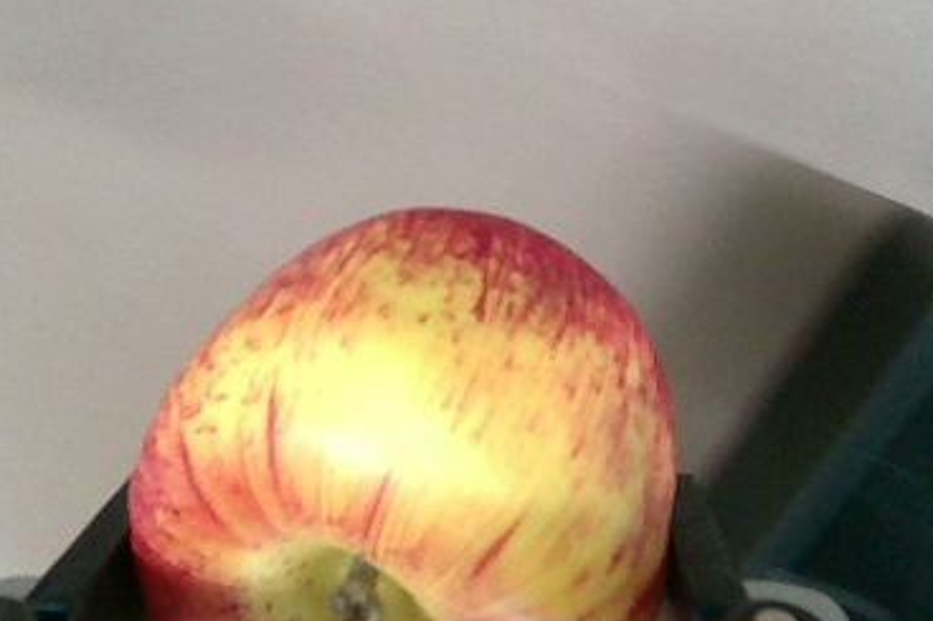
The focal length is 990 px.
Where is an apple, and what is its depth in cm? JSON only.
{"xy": [404, 477], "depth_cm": 10.8}
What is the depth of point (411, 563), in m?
0.109
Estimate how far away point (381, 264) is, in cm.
12.6
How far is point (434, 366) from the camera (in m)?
0.112
